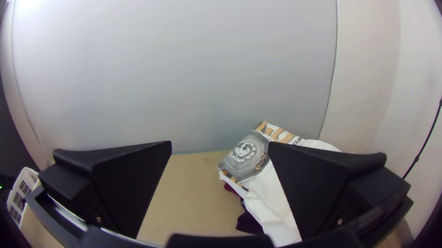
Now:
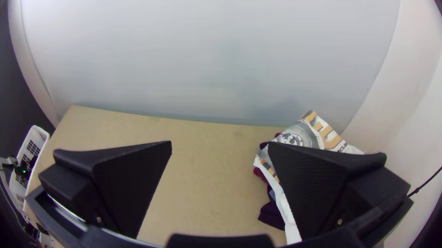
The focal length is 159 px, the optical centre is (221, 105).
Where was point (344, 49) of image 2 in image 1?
[288, 62]
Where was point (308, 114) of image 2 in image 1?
[260, 124]
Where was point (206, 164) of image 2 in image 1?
[180, 187]
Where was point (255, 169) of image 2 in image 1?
[225, 185]
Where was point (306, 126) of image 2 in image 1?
[258, 134]
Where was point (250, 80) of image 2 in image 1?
[209, 111]
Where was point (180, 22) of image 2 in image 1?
[144, 69]
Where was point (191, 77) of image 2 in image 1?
[159, 115]
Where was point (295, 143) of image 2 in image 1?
[247, 149]
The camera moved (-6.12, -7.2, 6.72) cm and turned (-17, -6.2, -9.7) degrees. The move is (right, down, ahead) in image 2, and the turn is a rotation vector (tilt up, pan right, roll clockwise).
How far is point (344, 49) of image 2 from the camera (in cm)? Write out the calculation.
Match in image 1: (288, 62)
Lens distortion: too large to triangulate
Depth ~ 37.6 cm
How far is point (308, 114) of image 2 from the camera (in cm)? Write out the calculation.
Match in image 1: (260, 124)
Lens distortion: too large to triangulate
Depth ~ 34.6 cm
